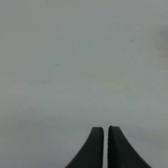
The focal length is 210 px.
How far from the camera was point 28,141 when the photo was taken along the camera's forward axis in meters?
0.265

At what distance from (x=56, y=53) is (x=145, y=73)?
0.562 ft

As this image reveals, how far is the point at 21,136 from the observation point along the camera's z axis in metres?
0.269

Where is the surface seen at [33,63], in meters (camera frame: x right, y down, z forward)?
(-0.088, -0.036, 0.378)

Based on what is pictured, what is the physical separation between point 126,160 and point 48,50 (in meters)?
0.351

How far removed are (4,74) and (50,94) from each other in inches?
3.43

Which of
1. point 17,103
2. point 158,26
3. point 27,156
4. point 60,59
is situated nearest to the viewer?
point 27,156

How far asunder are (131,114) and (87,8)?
1.149ft

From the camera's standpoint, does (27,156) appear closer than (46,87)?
Yes

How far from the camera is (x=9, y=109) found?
29.9 centimetres

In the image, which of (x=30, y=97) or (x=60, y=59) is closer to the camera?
(x=30, y=97)

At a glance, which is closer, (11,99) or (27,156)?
(27,156)

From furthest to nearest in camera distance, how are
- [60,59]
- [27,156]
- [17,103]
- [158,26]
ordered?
[158,26]
[60,59]
[17,103]
[27,156]

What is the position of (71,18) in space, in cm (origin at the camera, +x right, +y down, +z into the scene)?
(-2.9, -15.6, 50.6)

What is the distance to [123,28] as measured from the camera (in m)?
0.496

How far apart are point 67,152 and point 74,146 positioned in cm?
1.2

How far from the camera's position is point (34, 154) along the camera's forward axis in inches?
9.93

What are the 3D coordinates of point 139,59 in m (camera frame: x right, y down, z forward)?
(0.111, -0.048, 0.414)

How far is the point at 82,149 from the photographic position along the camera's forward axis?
0.294ft

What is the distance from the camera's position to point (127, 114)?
308 mm

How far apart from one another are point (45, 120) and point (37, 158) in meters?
0.056

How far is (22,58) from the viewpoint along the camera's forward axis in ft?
1.267

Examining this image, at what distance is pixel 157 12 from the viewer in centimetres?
58.9
